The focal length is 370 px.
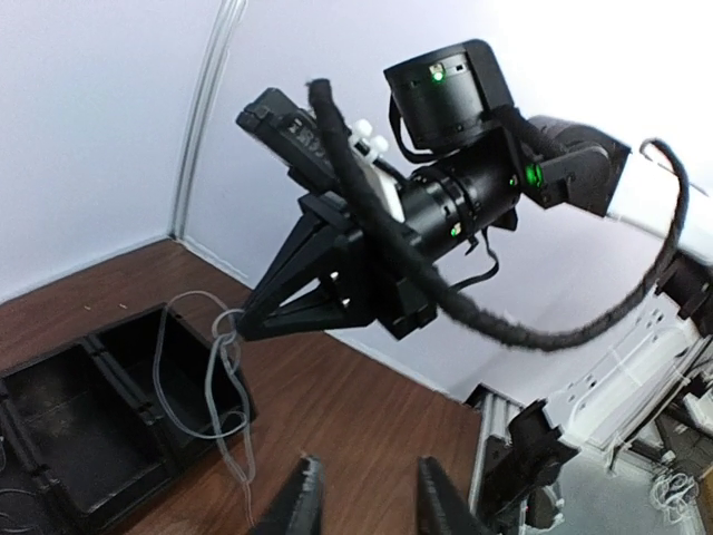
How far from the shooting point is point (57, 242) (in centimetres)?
47.4

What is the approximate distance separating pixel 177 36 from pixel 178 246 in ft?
1.334

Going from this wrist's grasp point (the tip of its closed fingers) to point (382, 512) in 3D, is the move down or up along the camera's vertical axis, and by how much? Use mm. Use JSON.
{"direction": "down", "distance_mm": 217}

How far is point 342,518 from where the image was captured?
0.352 m

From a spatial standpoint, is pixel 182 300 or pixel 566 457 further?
pixel 182 300

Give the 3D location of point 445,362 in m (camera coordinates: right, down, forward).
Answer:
(0.143, 0.153, 0.657)

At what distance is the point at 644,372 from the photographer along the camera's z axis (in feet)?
1.041

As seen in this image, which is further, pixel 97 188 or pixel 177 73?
pixel 177 73

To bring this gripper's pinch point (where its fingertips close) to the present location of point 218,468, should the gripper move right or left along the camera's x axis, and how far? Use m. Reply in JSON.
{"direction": "left", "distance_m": 0.161}

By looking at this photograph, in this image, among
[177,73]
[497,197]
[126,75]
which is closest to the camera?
[497,197]

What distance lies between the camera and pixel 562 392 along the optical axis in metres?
0.388

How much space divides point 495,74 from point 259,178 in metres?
0.538

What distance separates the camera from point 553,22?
0.416 meters

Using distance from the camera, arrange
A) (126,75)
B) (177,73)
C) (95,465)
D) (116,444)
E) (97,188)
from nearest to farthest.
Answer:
(95,465)
(116,444)
(126,75)
(97,188)
(177,73)

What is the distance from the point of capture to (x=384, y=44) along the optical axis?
511mm

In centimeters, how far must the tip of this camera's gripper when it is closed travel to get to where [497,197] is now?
19.1

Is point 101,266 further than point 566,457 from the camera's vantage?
Yes

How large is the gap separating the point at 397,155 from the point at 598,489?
0.658 meters

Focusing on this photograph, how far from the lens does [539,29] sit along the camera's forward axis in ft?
1.400

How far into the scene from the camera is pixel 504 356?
0.616 meters

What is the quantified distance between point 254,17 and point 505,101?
591mm

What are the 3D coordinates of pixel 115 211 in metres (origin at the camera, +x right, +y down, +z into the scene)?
(-0.460, -0.123, 0.576)

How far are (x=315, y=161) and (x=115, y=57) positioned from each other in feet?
1.744

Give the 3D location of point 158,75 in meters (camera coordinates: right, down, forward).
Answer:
(-0.360, -0.352, 0.517)

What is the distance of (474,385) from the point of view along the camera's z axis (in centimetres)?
65.4

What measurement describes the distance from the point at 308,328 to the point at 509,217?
0.536 ft

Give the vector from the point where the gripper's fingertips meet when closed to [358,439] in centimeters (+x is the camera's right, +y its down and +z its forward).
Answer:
(-1.1, 15.9, 36.9)
